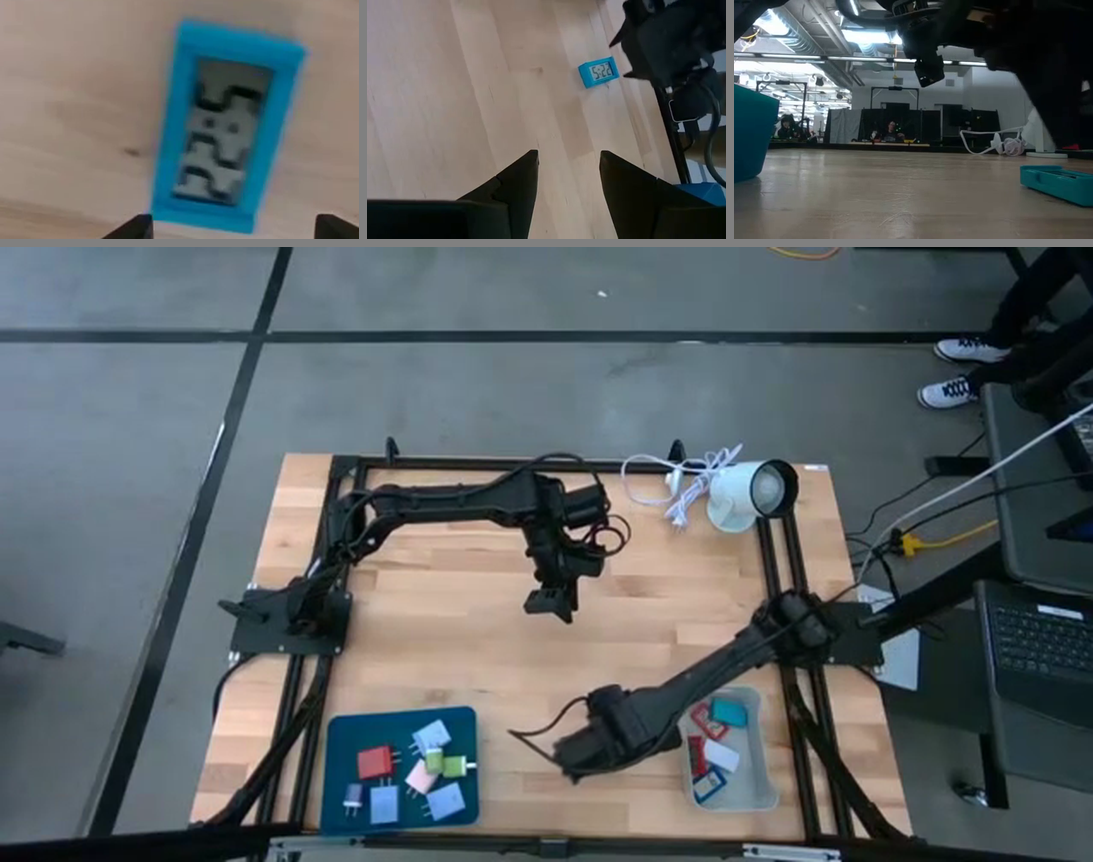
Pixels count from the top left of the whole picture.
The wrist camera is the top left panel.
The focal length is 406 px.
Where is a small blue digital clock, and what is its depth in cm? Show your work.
Position in the image: (226, 146)
Edges: (212, 228), (242, 28)
Span in the image = √((242 - 212)² + (228 - 28)²) = 202 px
True span ≈ 6.4 cm
Depth = focal length × true span / span in the image = 406 × 6.4 / 202 = 12.9 cm
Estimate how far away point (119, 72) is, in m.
0.128
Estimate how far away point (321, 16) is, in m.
0.121
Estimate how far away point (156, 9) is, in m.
0.119
